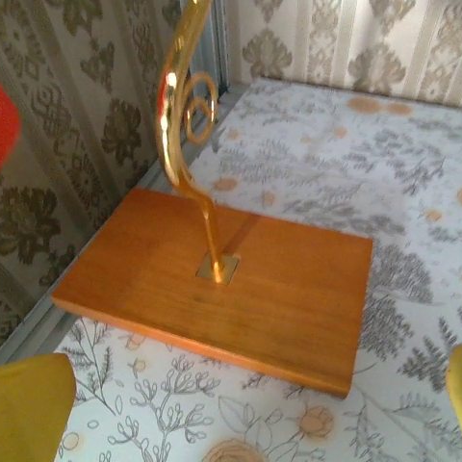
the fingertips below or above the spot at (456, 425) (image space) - Above.
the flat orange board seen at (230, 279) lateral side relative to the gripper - Left.
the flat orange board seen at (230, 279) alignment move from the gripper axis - Left 1.8 cm, down 7.6 cm.
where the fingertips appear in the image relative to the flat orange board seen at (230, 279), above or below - Below.
